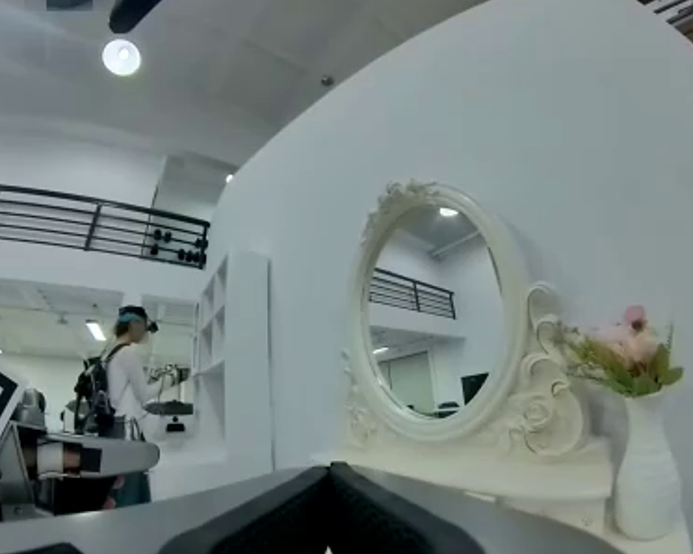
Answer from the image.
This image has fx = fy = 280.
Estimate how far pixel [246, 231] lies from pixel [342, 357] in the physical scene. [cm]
It comes to 162.9 cm.
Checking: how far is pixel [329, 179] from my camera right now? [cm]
I'd estimate 128.3 cm.
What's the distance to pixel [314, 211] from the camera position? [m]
1.327 m from the camera.
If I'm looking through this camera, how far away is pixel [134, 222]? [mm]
About 3127 mm.
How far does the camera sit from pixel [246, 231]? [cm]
It's about 215.4 cm away.
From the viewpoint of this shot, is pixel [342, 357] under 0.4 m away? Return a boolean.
false
